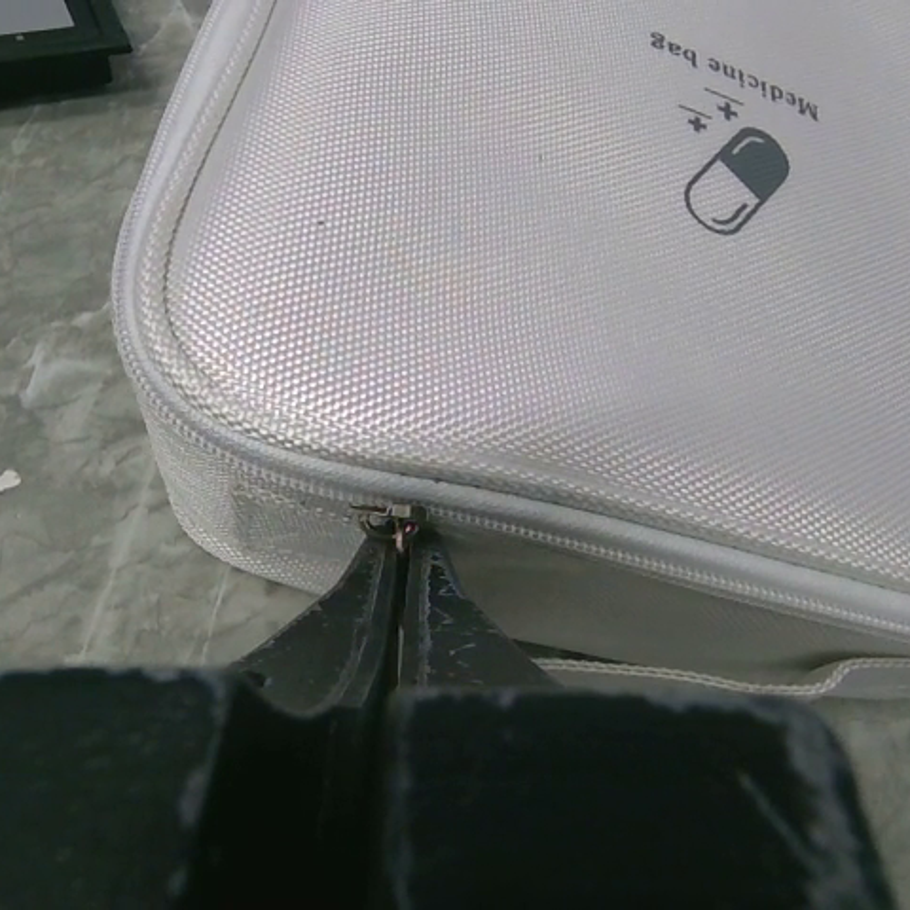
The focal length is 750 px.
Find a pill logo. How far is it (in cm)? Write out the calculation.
Position in the image: (746, 171)
Edge pixels: (713, 156), (762, 206)
Span in the image = sqrt((762 - 713)^2 + (206 - 156)^2) = 70 px
Real span: about 1.7 cm
Depth = focal length * real span / span in the image = 750 * 1.7 / 70 = 18.2 cm
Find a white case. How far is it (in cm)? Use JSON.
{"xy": [662, 292], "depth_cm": 15.1}
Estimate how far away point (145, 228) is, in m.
0.127
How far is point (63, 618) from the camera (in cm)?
18.7
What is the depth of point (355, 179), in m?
0.138
